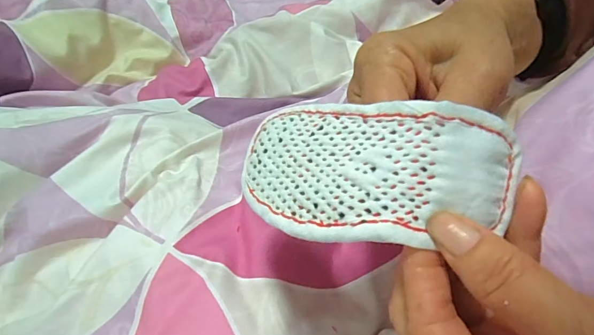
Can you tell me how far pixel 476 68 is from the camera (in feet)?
0.58

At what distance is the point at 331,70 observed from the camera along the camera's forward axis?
0.45 metres

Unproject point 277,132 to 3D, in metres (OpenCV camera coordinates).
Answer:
(-0.009, -0.017, 0.183)

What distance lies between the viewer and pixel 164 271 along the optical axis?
0.785ft

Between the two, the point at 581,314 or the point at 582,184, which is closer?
the point at 581,314

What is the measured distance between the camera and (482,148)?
0.15 metres

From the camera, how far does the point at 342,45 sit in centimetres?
45.2

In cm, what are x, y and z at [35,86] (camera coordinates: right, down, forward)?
(-27.8, -8.6, 40.8)

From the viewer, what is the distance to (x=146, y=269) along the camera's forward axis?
0.24 metres

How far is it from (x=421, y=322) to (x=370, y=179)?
54 mm

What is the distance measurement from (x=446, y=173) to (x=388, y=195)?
2.3cm

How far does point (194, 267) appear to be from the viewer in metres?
0.24

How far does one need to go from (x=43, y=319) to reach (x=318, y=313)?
0.17m

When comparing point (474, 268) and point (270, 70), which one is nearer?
point (474, 268)

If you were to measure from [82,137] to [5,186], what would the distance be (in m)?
0.07

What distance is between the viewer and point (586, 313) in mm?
106

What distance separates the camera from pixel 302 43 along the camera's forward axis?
0.45m

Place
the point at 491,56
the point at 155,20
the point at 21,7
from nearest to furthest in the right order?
the point at 491,56 < the point at 21,7 < the point at 155,20

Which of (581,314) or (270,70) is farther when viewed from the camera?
(270,70)

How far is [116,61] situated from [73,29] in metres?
0.05

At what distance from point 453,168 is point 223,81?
33.8cm

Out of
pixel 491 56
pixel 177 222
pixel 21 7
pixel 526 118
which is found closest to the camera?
pixel 491 56

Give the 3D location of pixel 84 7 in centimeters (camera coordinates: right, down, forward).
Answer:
(-24.2, -18.1, 43.7)
